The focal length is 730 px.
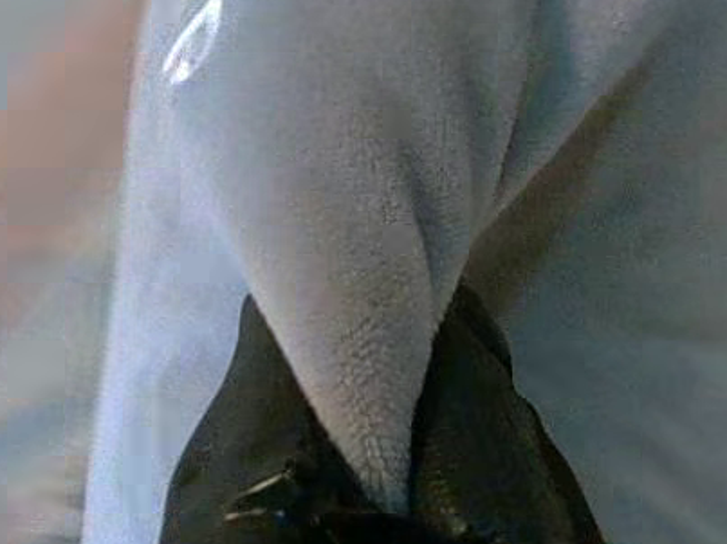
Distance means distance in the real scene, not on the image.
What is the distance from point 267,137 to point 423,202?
0.016 meters

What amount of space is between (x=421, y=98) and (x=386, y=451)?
35mm

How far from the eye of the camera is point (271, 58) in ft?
0.250

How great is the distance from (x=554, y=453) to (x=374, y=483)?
0.017 metres

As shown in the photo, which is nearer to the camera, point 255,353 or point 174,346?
point 255,353

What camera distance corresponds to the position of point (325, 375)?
63mm

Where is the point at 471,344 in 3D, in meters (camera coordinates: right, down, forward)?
(0.009, 0.007, 0.066)

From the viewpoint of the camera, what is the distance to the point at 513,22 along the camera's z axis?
0.282ft

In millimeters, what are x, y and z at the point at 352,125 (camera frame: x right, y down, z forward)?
(-1, -14, 69)

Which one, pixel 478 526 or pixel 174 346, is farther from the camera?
pixel 174 346

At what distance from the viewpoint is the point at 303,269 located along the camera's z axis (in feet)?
0.212

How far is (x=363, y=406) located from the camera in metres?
0.062

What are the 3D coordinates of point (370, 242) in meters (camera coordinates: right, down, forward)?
(0.000, -0.003, 0.065)

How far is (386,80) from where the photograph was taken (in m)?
0.073

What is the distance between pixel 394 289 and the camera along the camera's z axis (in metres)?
0.065

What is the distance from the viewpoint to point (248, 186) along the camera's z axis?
7.0 cm

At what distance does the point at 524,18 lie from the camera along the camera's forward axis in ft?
0.285

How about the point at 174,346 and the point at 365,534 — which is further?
the point at 174,346
